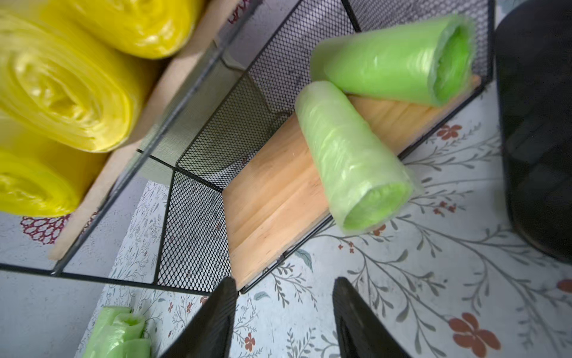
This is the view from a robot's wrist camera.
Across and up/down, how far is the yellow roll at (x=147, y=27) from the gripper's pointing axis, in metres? The gripper should go 0.051 m to the left and 0.100 m up.
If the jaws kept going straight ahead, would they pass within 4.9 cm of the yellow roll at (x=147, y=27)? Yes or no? no
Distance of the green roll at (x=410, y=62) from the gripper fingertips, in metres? 0.155 m in a straight line.
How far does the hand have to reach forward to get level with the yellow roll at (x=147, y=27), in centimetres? Approx. 2.5 cm.
